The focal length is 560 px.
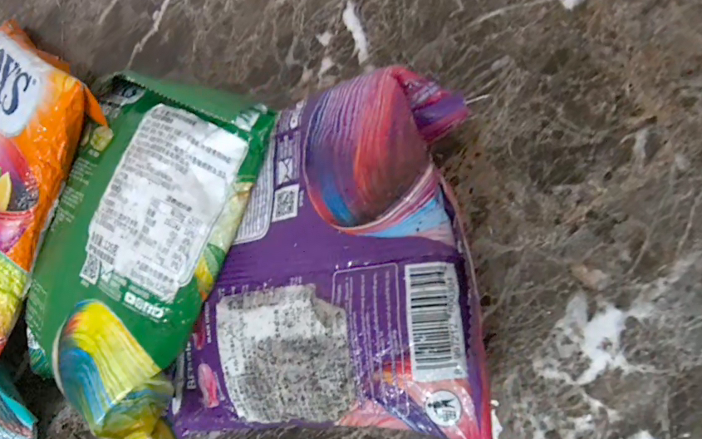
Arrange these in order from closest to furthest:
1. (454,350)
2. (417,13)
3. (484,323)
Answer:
1. (454,350)
2. (484,323)
3. (417,13)

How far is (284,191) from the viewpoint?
208 millimetres

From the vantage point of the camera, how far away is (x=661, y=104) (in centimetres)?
19.2

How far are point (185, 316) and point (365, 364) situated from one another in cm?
7.0

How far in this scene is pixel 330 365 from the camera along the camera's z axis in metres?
0.188

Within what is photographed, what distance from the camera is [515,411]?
19.2 centimetres

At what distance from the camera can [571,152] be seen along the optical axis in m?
0.201

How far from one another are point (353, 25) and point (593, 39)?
0.095 metres

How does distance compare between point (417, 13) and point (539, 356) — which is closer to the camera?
point (539, 356)

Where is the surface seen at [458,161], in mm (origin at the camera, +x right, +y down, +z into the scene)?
(41, -19, 218)

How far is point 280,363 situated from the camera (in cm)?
19.7

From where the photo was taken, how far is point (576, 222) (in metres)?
0.195

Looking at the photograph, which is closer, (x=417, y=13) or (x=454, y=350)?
(x=454, y=350)

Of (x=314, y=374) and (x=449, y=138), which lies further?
(x=449, y=138)

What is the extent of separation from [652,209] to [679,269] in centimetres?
2.0

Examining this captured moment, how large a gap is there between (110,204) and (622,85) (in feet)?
0.632

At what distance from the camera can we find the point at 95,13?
1.056 feet

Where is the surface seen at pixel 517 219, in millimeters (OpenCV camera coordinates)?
(60, 2, 204)

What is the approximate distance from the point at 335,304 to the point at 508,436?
0.077 metres

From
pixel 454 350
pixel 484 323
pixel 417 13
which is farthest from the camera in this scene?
pixel 417 13

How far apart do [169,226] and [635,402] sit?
172 millimetres

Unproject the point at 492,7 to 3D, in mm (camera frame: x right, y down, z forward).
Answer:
(53, -71, 223)

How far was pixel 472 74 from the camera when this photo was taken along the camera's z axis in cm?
22.2
